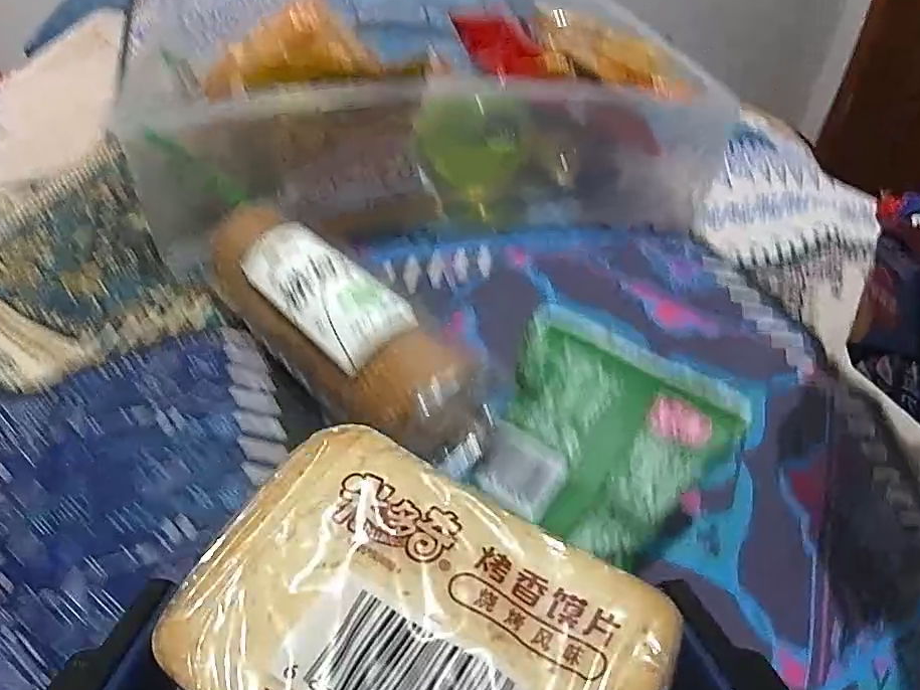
In the wrist camera image, which vertical direction is the green packet from the white label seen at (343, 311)? Reply with down or up. Format: JSON
Answer: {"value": "down"}
To get to the green packet in this view, which way must the white label slide, left or right? Format: JSON
Answer: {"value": "right"}
With the gripper camera view in mind, would the white label be wider than 1 centimetre? Format: JSON
Answer: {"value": true}
